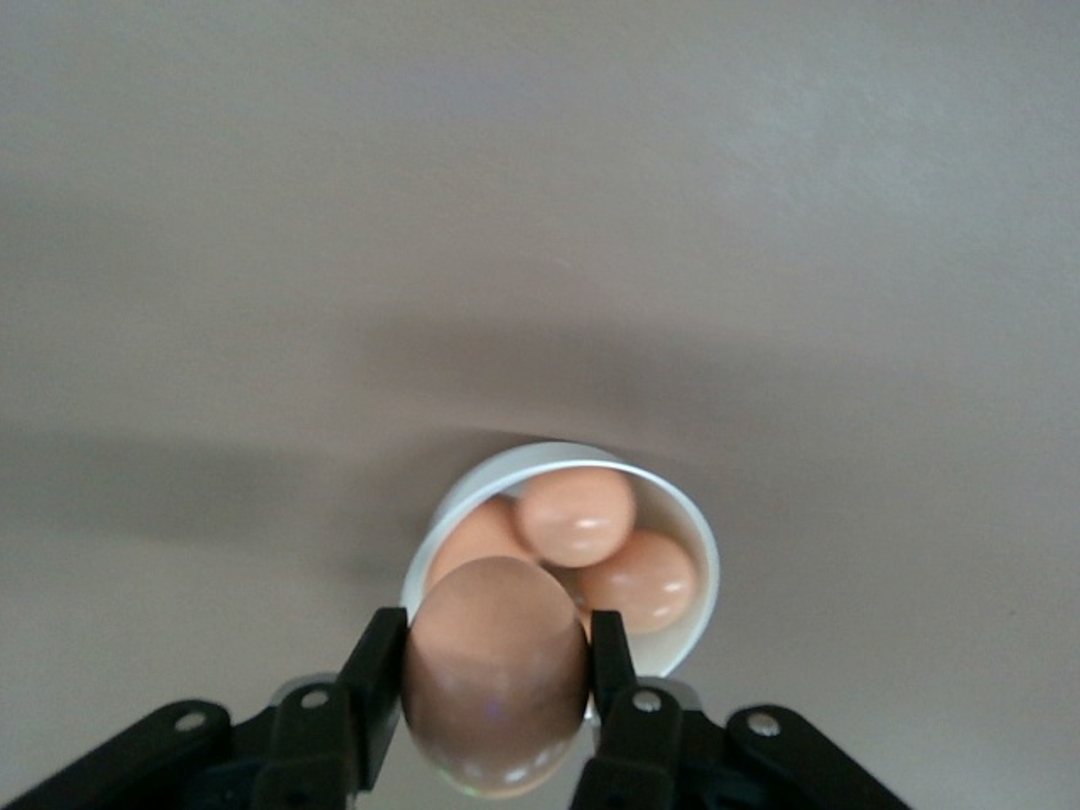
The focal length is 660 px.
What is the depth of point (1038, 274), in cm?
29.4
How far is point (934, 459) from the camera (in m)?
0.318
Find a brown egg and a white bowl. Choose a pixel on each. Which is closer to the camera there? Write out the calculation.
Brown egg: pixel (576, 513), depth ~ 23.6 cm
White bowl: pixel (665, 510), depth ~ 26.1 cm
Depths: 23.6 < 26.1
Closer to the camera: brown egg
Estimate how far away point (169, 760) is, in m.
0.100
